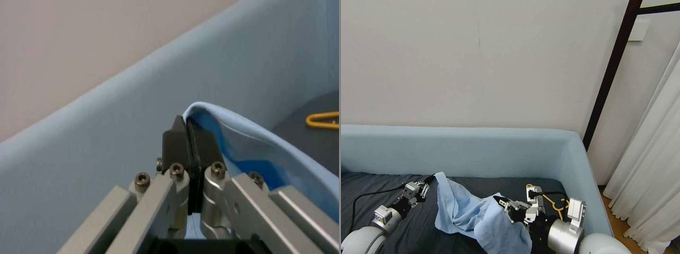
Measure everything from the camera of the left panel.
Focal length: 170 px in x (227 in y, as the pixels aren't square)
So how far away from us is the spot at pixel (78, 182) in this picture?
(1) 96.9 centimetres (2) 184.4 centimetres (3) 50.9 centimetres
(3) 50.9 centimetres

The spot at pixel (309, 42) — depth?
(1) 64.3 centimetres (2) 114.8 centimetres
(1) 64.3 centimetres

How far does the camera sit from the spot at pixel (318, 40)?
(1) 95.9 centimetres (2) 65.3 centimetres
(2) 65.3 centimetres

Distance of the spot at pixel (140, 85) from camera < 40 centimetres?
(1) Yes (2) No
(2) No

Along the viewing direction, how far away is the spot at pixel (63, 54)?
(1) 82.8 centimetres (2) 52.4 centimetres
(2) 52.4 centimetres

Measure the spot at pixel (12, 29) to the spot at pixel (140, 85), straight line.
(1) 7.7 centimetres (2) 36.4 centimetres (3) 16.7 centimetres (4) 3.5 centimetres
(2) 36.4 centimetres

